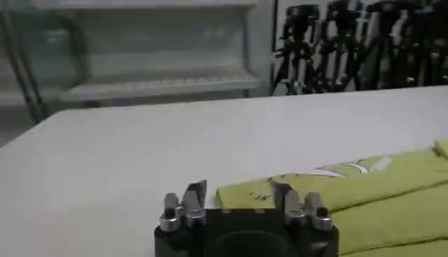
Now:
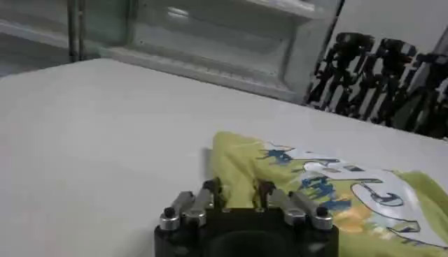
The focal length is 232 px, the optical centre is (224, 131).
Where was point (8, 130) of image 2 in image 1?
out of view
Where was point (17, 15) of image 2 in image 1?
out of view
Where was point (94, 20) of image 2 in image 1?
[45, 66]
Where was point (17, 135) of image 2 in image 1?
out of view
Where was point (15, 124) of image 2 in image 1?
out of view
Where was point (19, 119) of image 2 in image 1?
out of view
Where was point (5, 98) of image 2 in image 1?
out of view
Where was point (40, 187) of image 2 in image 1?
out of view
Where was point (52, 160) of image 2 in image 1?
out of view
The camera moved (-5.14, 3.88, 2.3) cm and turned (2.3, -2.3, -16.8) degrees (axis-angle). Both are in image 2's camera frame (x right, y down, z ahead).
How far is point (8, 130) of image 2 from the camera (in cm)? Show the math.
In image 1: out of view, so can't triangulate
Depth: about 20.9 cm
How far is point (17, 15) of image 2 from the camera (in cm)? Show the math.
In image 1: out of view, so can't triangulate
Depth: about 93.7 cm
